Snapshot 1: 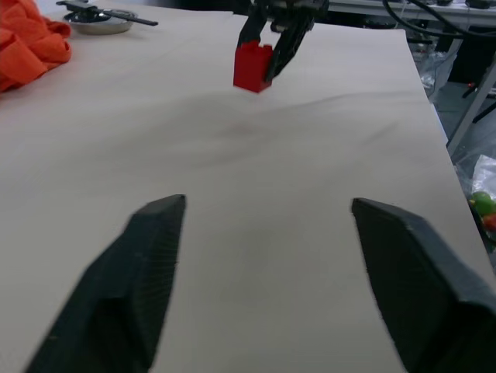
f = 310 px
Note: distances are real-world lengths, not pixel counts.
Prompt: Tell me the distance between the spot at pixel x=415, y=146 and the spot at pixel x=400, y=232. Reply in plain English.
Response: As the crow flies, the spot at pixel x=415, y=146 to the spot at pixel x=400, y=232 is 0.267 metres.

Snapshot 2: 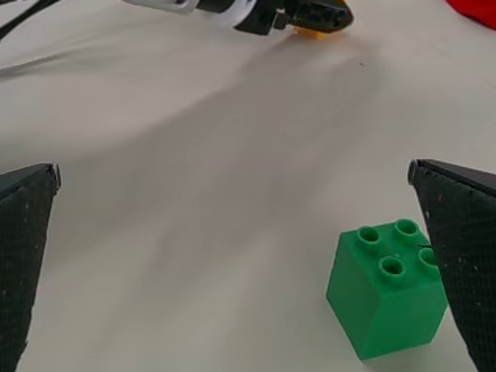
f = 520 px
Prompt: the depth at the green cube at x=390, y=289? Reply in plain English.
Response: Along the camera's viewing axis, the green cube at x=390, y=289 is 0.182 metres out.

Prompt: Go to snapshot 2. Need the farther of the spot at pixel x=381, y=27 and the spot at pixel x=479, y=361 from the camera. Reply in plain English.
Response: When the spot at pixel x=381, y=27 and the spot at pixel x=479, y=361 are compared by camera distance, the farther is the spot at pixel x=381, y=27.

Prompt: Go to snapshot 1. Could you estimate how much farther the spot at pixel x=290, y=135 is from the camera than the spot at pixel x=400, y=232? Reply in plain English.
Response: Behind the spot at pixel x=400, y=232, at a greater camera distance, sits the spot at pixel x=290, y=135, by 0.233 metres.

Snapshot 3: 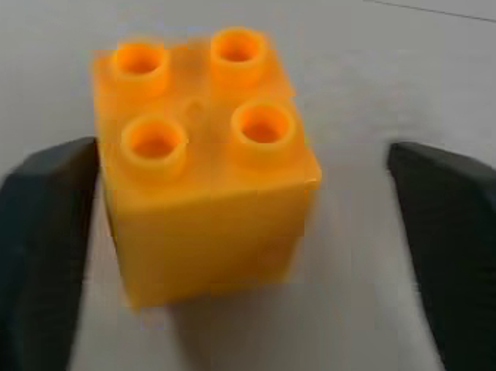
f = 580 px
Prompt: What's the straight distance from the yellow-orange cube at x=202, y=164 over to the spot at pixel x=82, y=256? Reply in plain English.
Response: As the crow flies, the yellow-orange cube at x=202, y=164 to the spot at pixel x=82, y=256 is 0.025 metres.

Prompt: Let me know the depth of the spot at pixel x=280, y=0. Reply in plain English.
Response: From the lens, the spot at pixel x=280, y=0 is about 0.161 metres away.

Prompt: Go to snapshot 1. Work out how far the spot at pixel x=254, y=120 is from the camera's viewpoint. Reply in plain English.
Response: The camera depth at the spot at pixel x=254, y=120 is 0.327 metres.

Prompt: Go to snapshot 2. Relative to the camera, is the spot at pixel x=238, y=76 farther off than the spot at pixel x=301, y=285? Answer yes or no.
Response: yes

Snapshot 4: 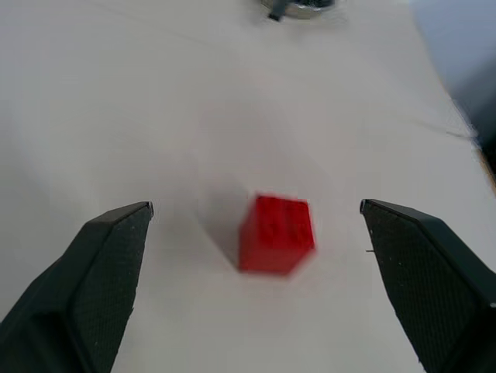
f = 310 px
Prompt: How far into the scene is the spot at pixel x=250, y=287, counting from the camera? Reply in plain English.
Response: The spot at pixel x=250, y=287 has a depth from the camera of 0.166 metres.

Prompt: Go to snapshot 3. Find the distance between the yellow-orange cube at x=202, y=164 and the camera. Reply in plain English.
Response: Relative to the camera, the yellow-orange cube at x=202, y=164 sits at a depth of 0.086 metres.

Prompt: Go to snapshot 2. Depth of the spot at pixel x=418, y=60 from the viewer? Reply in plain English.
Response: Along the camera's viewing axis, the spot at pixel x=418, y=60 is 0.412 metres out.

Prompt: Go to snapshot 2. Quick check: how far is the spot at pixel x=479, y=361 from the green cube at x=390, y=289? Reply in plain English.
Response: In the real scene, the spot at pixel x=479, y=361 and the green cube at x=390, y=289 are separated by 0.099 metres, point to point.

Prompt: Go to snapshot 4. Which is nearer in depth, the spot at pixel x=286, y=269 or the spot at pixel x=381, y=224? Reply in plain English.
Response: In the comparison between the spot at pixel x=286, y=269 and the spot at pixel x=381, y=224, the closer to the camera is the spot at pixel x=381, y=224.

